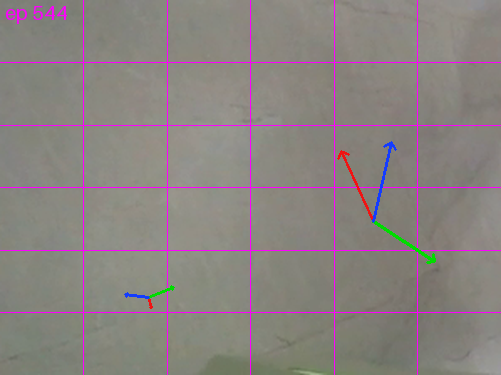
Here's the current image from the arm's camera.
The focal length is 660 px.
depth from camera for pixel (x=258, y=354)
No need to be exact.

roughly 23 cm

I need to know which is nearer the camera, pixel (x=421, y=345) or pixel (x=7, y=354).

pixel (x=7, y=354)

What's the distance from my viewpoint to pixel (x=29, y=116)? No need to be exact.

roughly 18 cm

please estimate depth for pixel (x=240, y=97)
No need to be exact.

roughly 22 cm

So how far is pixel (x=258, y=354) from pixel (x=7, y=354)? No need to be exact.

roughly 8 cm

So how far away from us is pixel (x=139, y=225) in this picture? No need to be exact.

roughly 20 cm

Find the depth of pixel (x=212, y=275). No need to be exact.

roughly 21 cm

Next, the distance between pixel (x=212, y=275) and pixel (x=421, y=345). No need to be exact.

roughly 12 cm

